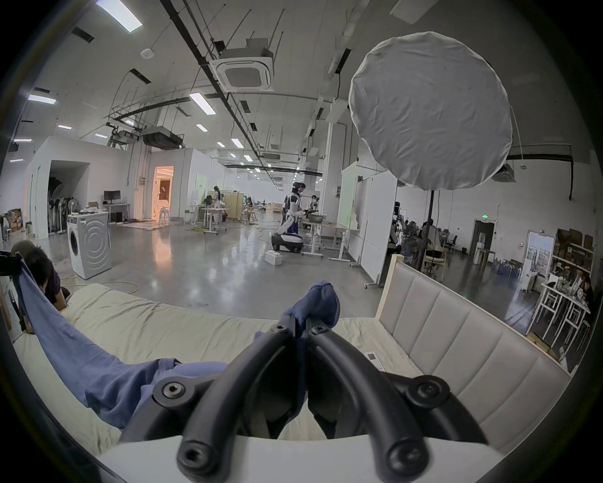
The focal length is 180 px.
The spot at pixel (330, 168) appears at a camera distance of 5.3 m.
The camera is separated from the spot at pixel (376, 111) by 0.7 m.
In this image, the depth of the spot at pixel (368, 203) is roughly 3.2 m.
The spot at pixel (267, 280) has a depth from the camera of 2.4 m.
